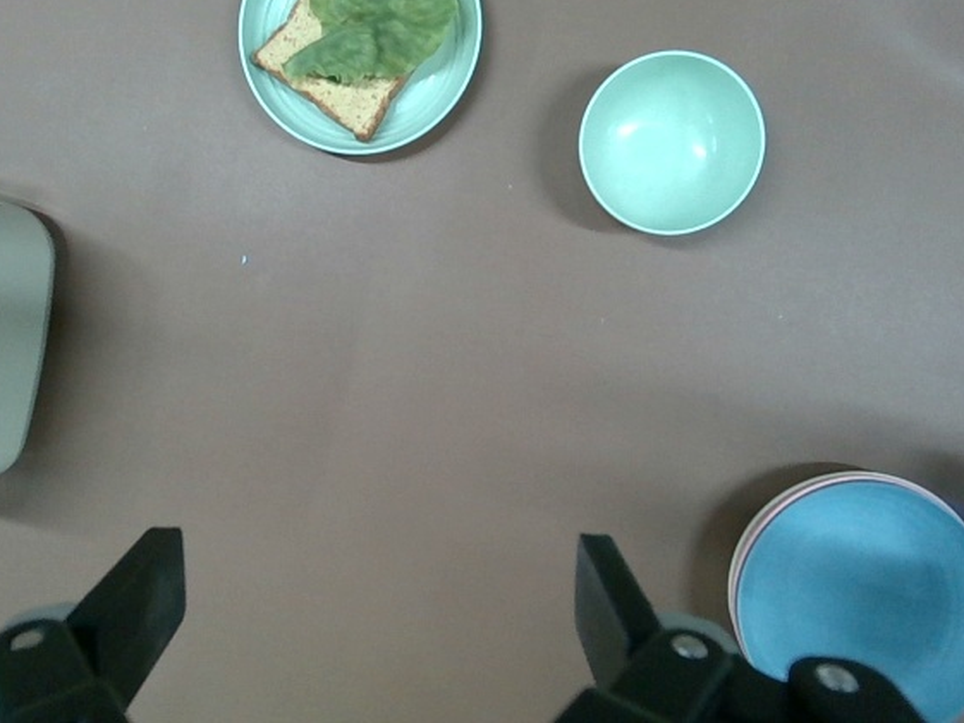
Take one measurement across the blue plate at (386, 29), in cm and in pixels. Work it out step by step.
True span ≈ 19.8 cm
Opposite edges: (239, 29), (482, 29)
Span in pixels = 482 − 239 = 243 px
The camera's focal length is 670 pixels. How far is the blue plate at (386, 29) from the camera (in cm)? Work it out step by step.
Distance = focal length × true span / span in pixels = 670 × 19.8 / 243 = 54.6 cm
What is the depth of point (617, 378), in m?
0.557
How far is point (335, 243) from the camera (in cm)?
56.9
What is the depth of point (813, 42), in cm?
52.3
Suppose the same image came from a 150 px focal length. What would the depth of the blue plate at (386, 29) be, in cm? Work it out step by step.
Distance = focal length × true span / span in pixels = 150 × 19.8 / 243 = 12.2 cm
